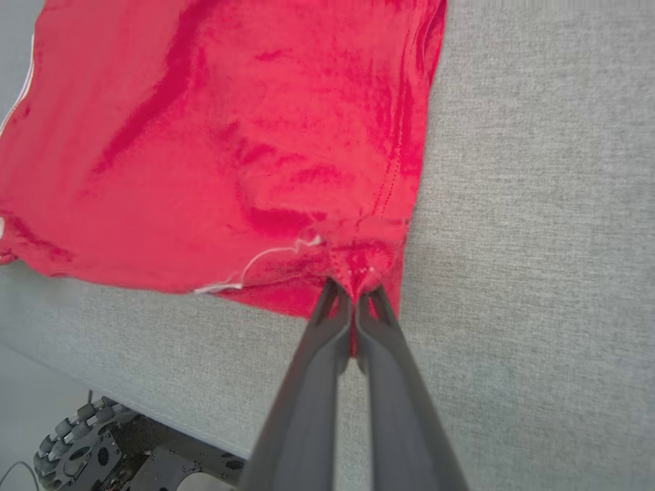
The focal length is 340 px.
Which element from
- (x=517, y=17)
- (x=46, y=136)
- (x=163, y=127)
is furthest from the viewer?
(x=46, y=136)

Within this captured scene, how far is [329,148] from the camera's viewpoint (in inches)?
6.65

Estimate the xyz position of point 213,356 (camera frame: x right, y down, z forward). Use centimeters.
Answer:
(-6.8, 6.7, 20.2)

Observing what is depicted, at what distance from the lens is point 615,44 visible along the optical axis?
0.134 metres

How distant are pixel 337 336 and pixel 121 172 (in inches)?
8.94

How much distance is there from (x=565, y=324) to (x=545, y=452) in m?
0.053

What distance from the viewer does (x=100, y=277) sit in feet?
0.726

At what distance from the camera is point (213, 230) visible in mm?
194

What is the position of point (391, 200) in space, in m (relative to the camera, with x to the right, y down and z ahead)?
(0.030, -0.021, 0.155)

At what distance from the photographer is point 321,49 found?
0.182 meters

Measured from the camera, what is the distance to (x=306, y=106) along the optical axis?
179 millimetres

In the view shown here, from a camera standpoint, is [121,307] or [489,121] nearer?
[489,121]

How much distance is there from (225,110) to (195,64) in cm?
5.2

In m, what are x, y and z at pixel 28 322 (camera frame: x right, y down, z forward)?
(-0.258, 0.067, 0.289)

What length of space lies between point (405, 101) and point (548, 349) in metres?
0.126

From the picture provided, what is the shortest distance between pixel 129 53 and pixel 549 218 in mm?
298

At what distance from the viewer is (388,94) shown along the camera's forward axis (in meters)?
0.162

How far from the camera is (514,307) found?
0.137 meters

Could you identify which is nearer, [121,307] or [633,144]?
[633,144]

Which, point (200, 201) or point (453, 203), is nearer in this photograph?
point (453, 203)

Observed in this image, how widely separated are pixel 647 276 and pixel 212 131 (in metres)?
0.227

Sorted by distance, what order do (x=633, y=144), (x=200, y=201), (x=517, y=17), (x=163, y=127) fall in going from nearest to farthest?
(x=633, y=144)
(x=517, y=17)
(x=200, y=201)
(x=163, y=127)

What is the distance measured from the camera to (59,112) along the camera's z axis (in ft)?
0.928
